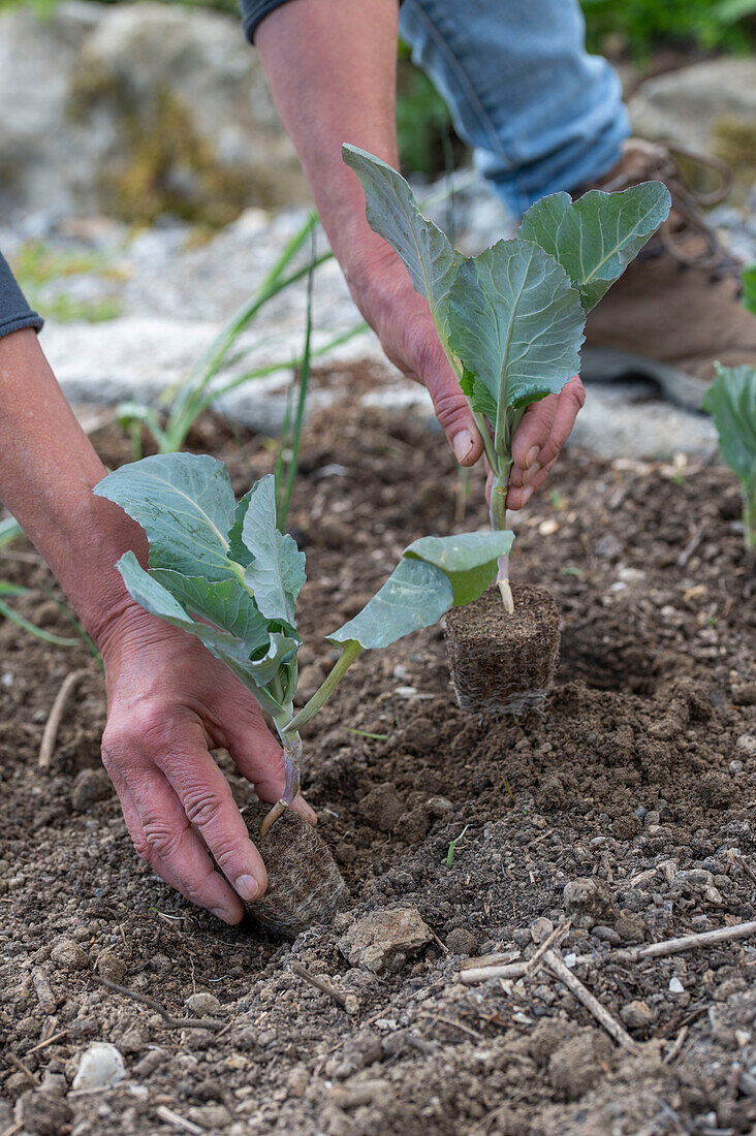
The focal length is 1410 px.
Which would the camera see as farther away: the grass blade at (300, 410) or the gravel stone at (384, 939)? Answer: the grass blade
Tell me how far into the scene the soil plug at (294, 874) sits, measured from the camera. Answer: 71.5 cm
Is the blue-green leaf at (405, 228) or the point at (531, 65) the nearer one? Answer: the blue-green leaf at (405, 228)
